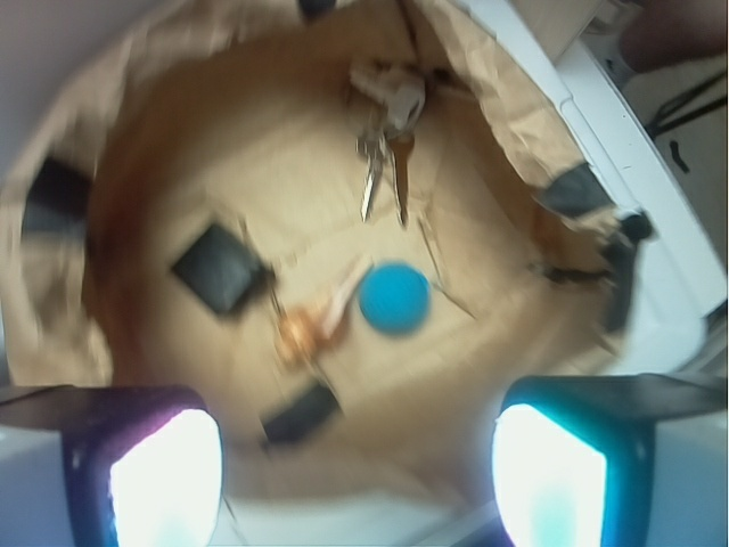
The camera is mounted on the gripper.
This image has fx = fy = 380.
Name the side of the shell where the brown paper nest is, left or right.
left

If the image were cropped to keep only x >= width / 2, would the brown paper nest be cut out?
yes

